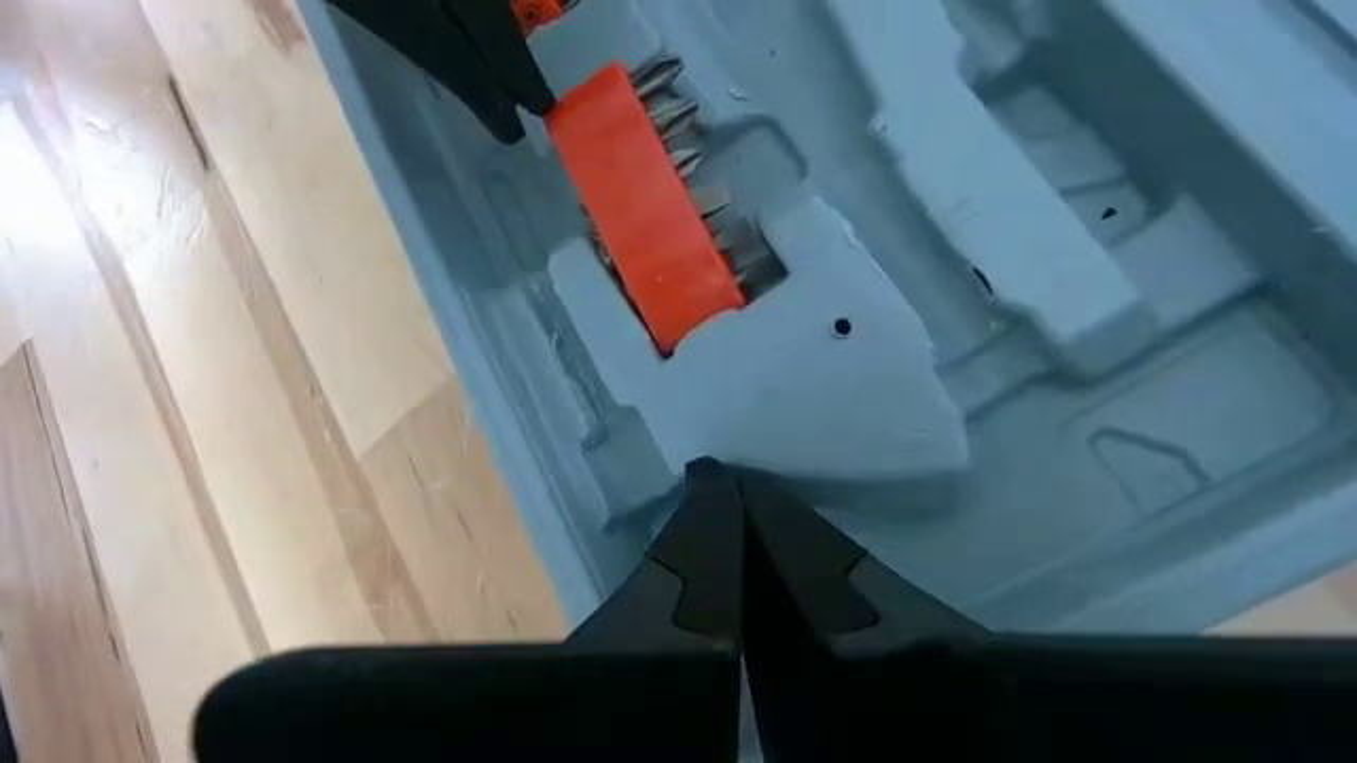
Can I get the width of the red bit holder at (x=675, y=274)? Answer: ~16 mm
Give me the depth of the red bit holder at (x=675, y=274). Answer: ~112 mm
